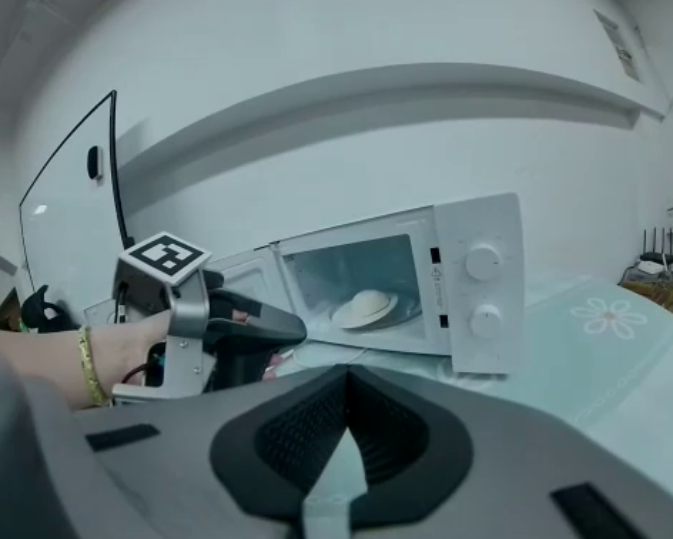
[INFO] real distance the spot at 244,224 to the spot at 438,124: 0.864 m
[INFO] greater camera distance (the dish at 365,308, the spot at 231,178): the spot at 231,178
[INFO] depth reading for the spot at 244,224: 0.795 m
[INFO] closer to viewer the spot at 486,133 vs the spot at 153,260: the spot at 153,260
[INFO] the spot at 361,198 camera depth: 0.764 m
[INFO] line length the spot at 361,198 to the dish at 365,308: 0.466 m
[INFO] the spot at 438,124 distance from lens: 0.692 m
